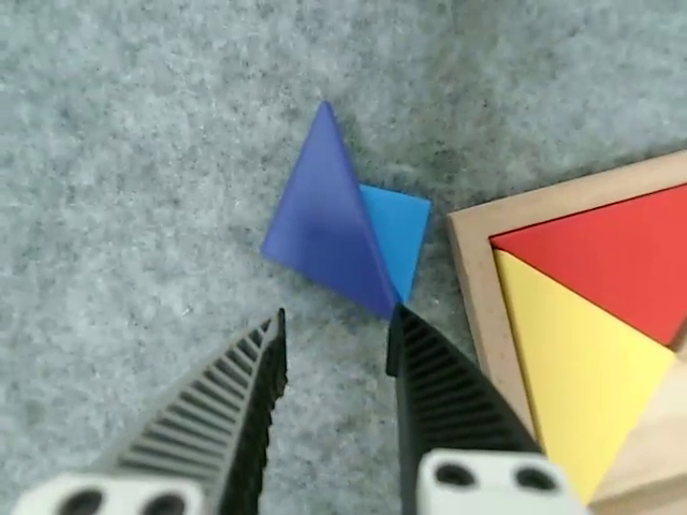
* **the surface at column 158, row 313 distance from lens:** 153 millimeters
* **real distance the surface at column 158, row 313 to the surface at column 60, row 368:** 34 millimeters
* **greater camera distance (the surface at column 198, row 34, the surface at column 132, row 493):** the surface at column 198, row 34
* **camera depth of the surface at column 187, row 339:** 154 millimeters
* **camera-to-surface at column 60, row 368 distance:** 152 millimeters
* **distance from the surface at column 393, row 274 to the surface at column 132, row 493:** 95 millimeters
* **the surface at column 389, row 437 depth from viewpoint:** 160 millimeters
